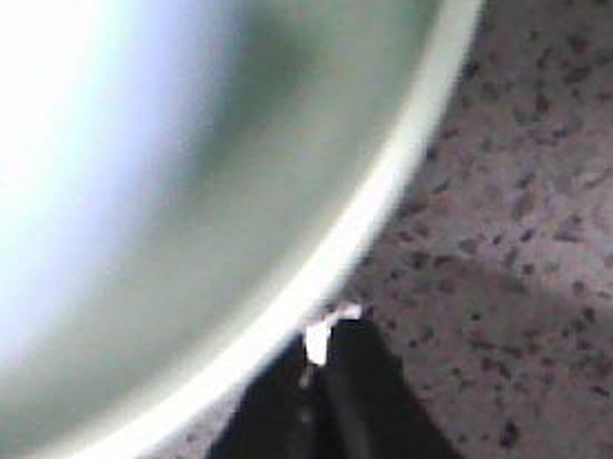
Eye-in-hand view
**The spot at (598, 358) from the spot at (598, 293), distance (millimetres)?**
8 millimetres.

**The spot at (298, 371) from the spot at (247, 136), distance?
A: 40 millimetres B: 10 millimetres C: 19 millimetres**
A

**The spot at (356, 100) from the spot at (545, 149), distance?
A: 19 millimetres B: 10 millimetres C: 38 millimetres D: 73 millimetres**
C

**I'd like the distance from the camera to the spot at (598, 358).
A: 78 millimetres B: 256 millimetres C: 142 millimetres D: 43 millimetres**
C

